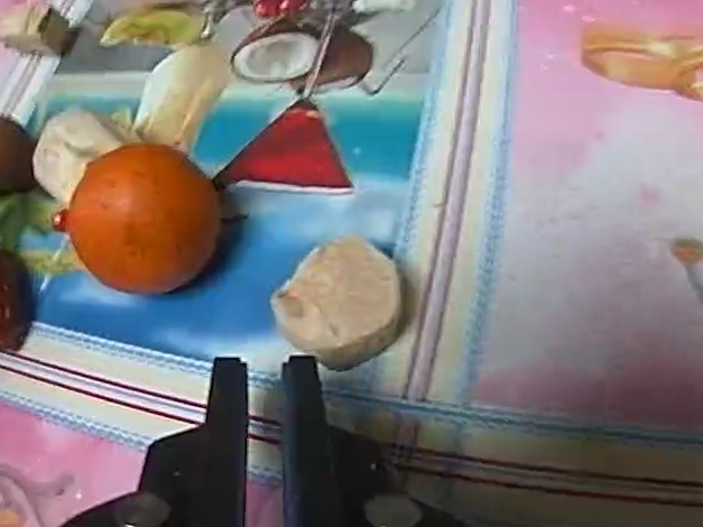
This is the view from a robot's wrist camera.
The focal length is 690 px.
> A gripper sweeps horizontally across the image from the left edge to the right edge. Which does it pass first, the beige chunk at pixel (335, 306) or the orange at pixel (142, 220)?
The orange
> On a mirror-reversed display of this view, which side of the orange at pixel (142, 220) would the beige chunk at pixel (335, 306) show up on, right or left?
Left
